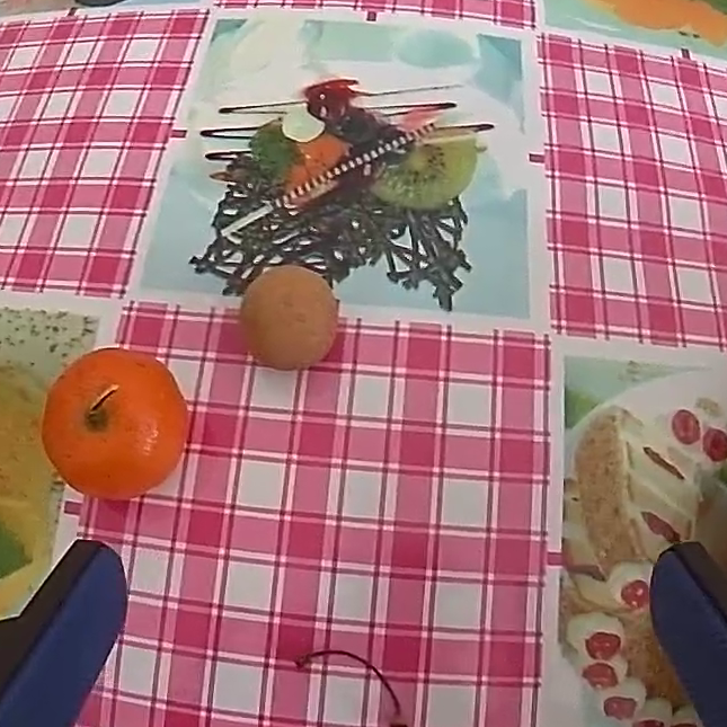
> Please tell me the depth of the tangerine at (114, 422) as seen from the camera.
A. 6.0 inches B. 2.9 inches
A.
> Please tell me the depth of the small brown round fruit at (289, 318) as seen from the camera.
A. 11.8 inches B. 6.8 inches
B.
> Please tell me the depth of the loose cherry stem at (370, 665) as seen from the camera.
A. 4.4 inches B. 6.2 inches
B.
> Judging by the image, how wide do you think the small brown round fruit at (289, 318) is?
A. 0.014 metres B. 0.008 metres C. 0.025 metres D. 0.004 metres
C.
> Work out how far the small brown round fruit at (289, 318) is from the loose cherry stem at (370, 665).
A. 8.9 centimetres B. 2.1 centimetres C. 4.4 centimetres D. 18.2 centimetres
A.
